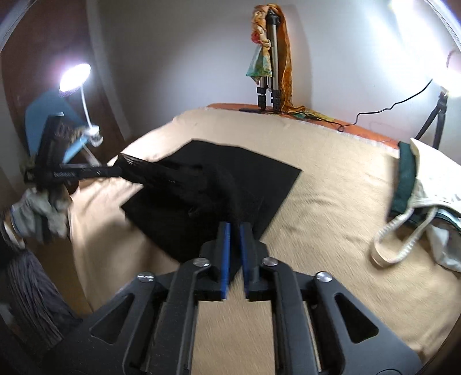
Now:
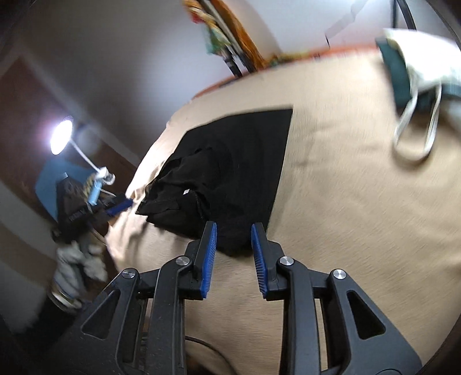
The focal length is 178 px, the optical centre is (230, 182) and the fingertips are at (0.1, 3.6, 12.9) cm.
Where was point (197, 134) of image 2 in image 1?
[202, 149]
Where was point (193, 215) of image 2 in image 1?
[173, 227]
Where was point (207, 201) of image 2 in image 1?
[193, 222]
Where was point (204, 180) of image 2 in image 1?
[197, 199]
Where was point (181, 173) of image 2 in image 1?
[175, 179]
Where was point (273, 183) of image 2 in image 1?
[258, 233]
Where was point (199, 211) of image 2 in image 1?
[182, 227]
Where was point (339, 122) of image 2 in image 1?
[336, 204]
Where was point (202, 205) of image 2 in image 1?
[187, 223]
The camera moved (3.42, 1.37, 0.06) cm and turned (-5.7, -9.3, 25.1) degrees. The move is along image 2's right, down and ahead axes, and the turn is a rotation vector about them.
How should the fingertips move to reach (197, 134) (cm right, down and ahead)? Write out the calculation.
In image 1: (202, 149)
Lens distortion: small
Corrected for the turn = (202, 149) rotated by (5.7, 9.3, -25.1) degrees = (215, 141)
Shift in x = 215 - 197 = 18 px
Pixels from centre = 215 - 230 = -15 px
Depth = (focal length * move right - pixels from centre * move ahead) / shift = (178 * 3.42 - (-15) * 0.06) / 18 = (608.76 - (-0.9)) / 18 = 609.66 / 18 = 33.9 cm
Right of the camera ~ -6.6 cm
Down from the camera ~ -9.4 cm
Offset = (right, down, depth) - fingertips = (-6.6, -9.4, 33.9) - (0.1, 3.6, 12.9) = (-6.7, -13.0, 21.0) cm
Between the fingers? no
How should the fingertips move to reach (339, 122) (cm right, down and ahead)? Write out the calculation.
In image 1: (336, 204)
Lens distortion: too large to triangulate
Estimated depth ~ 17.8 cm
Right of the camera ~ 13.3 cm
Down from the camera ~ -7.3 cm
Offset = (right, down, depth) - fingertips = (13.3, -7.3, 17.8) - (0.1, 3.6, 12.9) = (13.2, -10.9, 4.9) cm
Between the fingers? no
